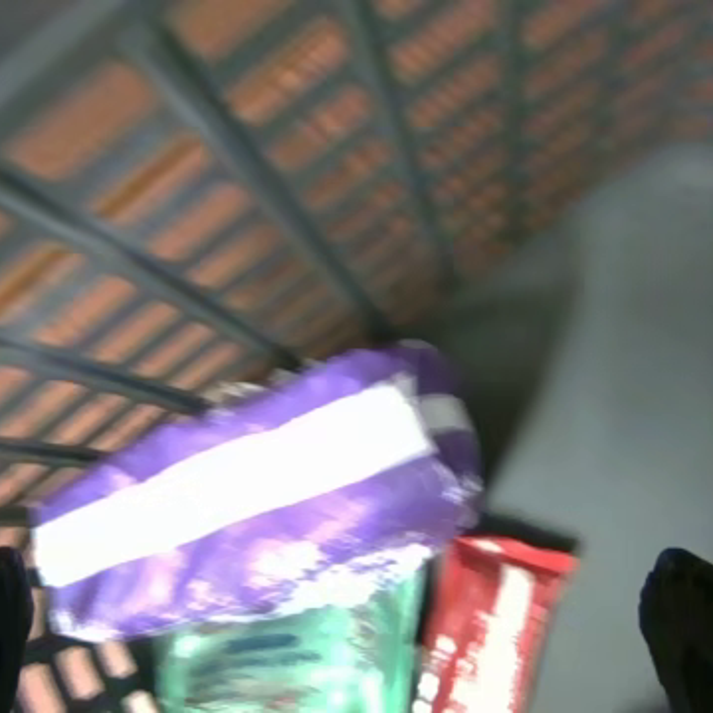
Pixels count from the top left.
**Question:** Straight-line check: does the red packet at pixel <500, 581> lie within 500 mm of the fingertips?
**Answer:** yep

**Question:** Is the teal packet at pixel <323, 660> too far for the gripper's fingertips, given they can travel 74 mm at most?
**Answer:** yep

